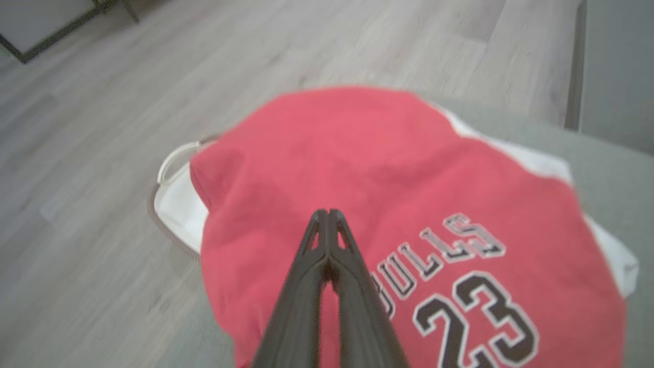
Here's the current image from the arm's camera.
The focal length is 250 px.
Prompt: Range to the floor seen at 76,179? Round it.
Response: The camera is 76 cm from the floor seen at 76,179.

Prompt: At what distance from the camera does the point at 532,102 appear? Round it.
Response: Around 69 cm.

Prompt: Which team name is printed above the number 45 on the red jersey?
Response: Bulls, but the number is 23

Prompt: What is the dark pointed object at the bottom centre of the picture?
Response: A robot gripper

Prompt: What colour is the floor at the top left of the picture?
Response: Light grey

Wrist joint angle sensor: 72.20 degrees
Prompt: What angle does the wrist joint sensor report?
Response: The wrist joint sensor reports 72.20 degrees.

